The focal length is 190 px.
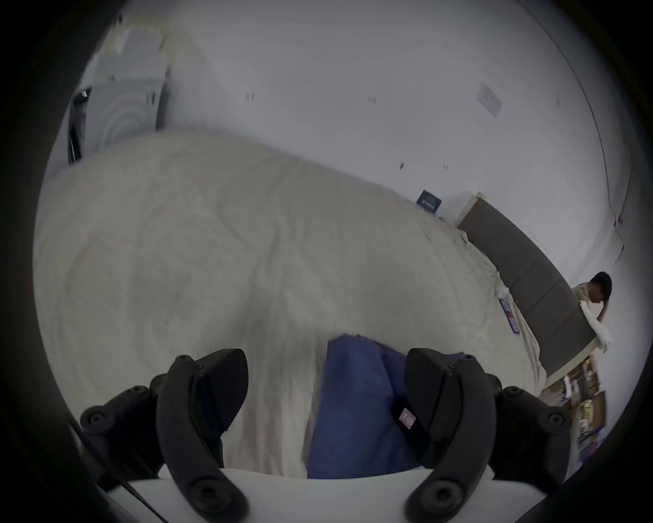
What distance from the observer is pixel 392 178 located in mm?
1071

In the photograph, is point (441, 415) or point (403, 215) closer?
point (441, 415)

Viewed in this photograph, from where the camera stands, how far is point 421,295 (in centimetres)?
38.8

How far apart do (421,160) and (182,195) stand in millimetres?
1204

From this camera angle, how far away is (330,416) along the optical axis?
0.149 m

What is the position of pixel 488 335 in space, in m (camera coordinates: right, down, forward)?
(0.459, 0.207, 0.394)

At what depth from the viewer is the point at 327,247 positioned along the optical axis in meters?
0.371

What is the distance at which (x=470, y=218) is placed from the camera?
1036 millimetres

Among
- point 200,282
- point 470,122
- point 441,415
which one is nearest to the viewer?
point 441,415

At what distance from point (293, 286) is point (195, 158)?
540mm

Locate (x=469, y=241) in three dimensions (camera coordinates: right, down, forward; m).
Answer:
(0.906, -0.131, 1.012)

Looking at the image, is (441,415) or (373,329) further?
(373,329)

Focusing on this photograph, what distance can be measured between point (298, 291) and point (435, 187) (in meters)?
1.237

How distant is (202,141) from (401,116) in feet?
3.321

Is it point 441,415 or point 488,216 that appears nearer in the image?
point 441,415

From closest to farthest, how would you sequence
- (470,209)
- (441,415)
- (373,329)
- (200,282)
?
(441,415) < (200,282) < (373,329) < (470,209)

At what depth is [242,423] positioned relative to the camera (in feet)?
0.413

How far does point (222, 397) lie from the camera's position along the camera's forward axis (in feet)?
0.212

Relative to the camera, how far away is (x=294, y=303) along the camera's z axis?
25.1 centimetres

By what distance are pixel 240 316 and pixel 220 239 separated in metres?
0.138

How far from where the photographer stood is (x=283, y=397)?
161 millimetres

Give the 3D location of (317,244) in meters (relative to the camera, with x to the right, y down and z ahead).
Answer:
(-0.018, -0.033, 0.364)

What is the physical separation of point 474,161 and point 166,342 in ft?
5.209
